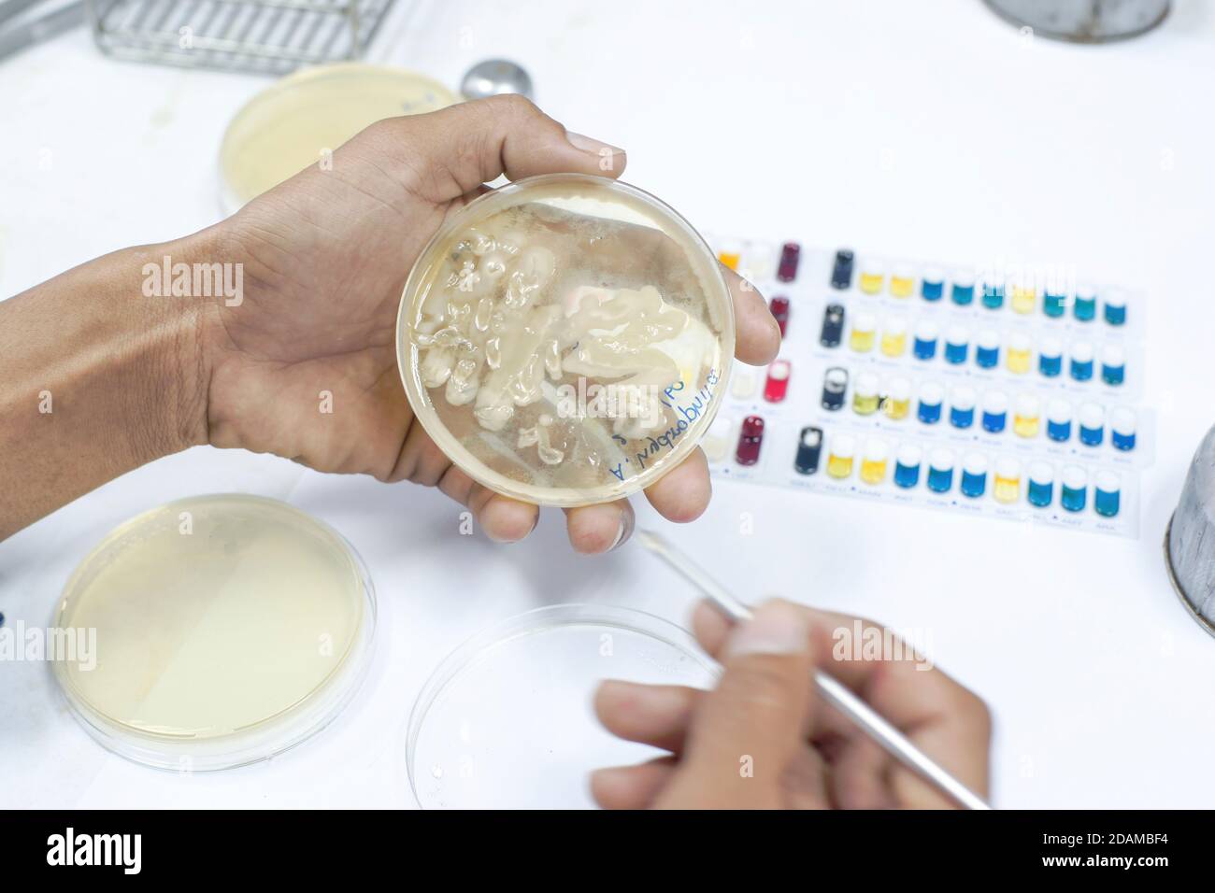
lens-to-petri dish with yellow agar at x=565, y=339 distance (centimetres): 51
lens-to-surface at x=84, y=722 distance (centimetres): 51
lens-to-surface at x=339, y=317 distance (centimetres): 55
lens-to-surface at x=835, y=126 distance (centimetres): 69
